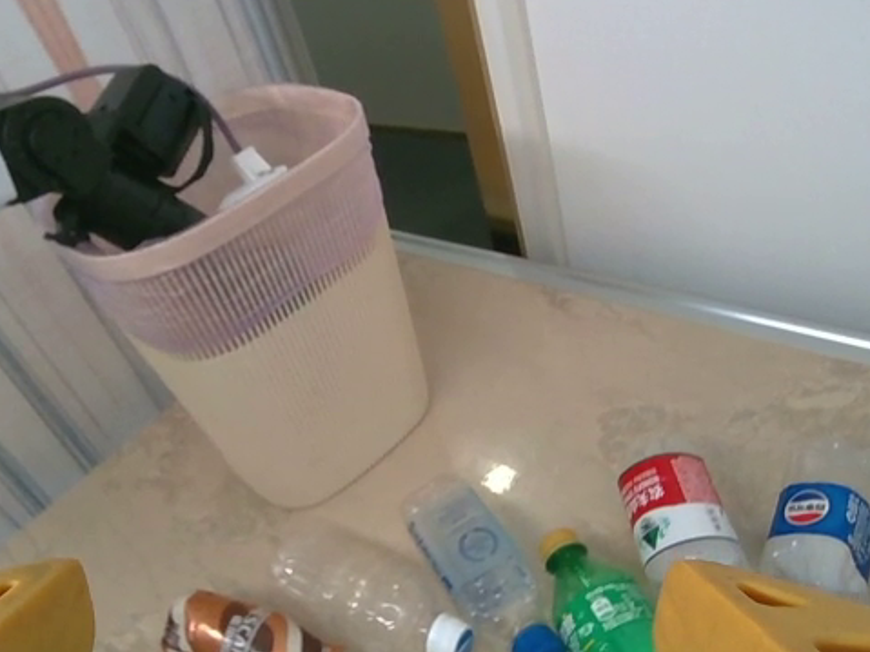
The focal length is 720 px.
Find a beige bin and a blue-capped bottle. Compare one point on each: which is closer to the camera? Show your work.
Beige bin: pixel (269, 313), depth ≈ 52.4 cm
Blue-capped bottle: pixel (821, 534), depth ≈ 43.5 cm
Comparison: 43.5 < 52.4
Answer: blue-capped bottle
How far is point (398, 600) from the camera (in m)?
0.506
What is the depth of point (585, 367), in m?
0.686
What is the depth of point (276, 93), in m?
0.656
